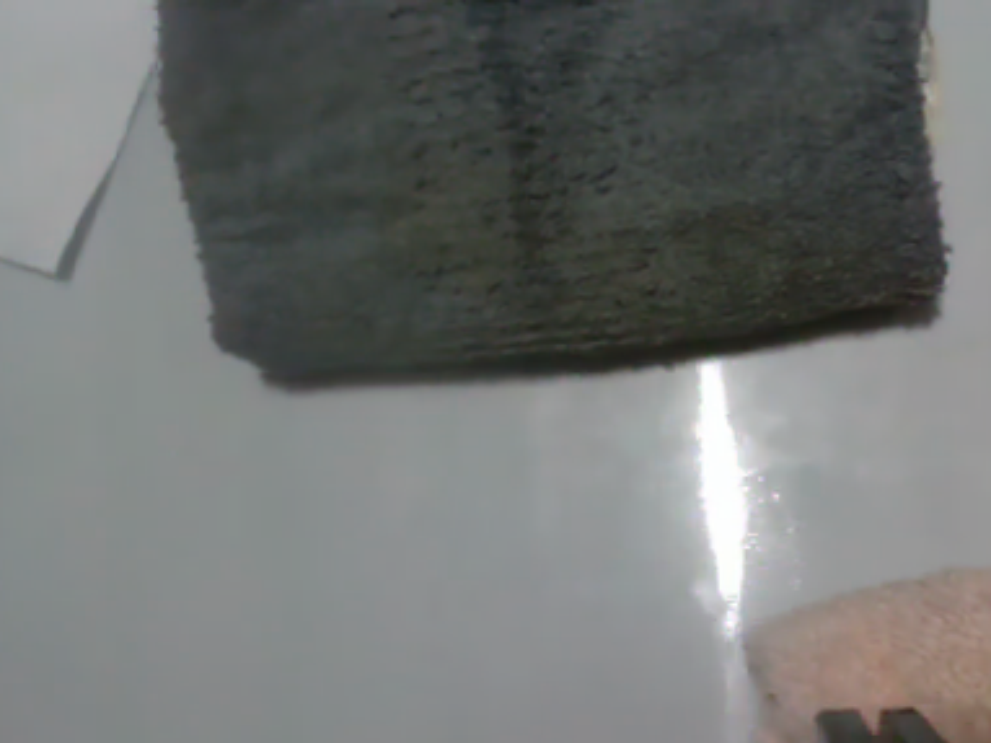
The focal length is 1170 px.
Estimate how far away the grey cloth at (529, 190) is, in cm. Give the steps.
Actual span ~ 18.6 cm
Endpoints: (185, 190), (935, 190)
Span in pixels = 935 - 185 = 750 px
Depth = focal length * actual span / span in pixels = 1170 * 18.6 / 750 = 29.0 cm
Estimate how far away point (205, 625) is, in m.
0.33
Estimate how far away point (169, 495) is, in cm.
33.2
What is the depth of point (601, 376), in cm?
32.8
